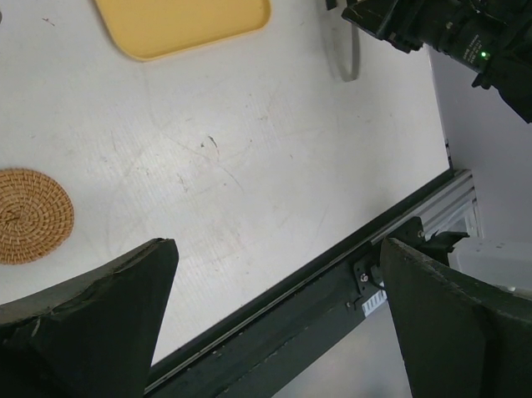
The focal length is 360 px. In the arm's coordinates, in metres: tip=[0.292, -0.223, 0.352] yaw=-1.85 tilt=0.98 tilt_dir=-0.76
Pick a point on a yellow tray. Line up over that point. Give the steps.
Yellow tray: pixel (158, 26)
Going straight down, the gripper lands at: (119, 206)
Error right in the image ~ 0.043 m
Error up in the image ~ 0.212 m
Image right, in the arm's axes = (cos(yaw), sin(yaw)) = (cos(-1.85), sin(-1.85)) = (-0.276, -0.961)
Image up, in the arm's axes = (-sin(yaw), cos(yaw)) = (0.961, -0.276)
Move = error right * image right + error up * image up = 0.043 * (-0.276, -0.961) + 0.212 * (0.961, -0.276) = (0.192, -0.100) m
Target = tip + move = (0.292, -0.223) + (0.192, -0.100) = (0.484, -0.323) m
Distance to move = sqrt(0.192**2 + (-0.100)**2) = 0.216 m
Lined up already (within 0.02 m)? 0.216 >= 0.02, so no
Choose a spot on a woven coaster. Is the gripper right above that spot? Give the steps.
Woven coaster: pixel (15, 208)
Going straight down, the gripper lands at: (119, 206)
Error right in the image ~ -0.100 m
Error up in the image ~ 0.001 m
Image right, in the arm's axes = (cos(yaw), sin(yaw)) = (cos(-1.85), sin(-1.85)) = (-0.276, -0.961)
Image up, in the arm's axes = (-sin(yaw), cos(yaw)) = (0.961, -0.276)
Move = error right * image right + error up * image up = -0.100 * (-0.276, -0.961) + 0.001 * (0.961, -0.276) = (0.029, 0.096) m
Target = tip + move = (0.292, -0.223) + (0.029, 0.096) = (0.321, -0.127) m
Distance to move = sqrt(0.029**2 + 0.096**2) = 0.100 m
Lined up (within 0.02 m)? 0.100 >= 0.02, so no
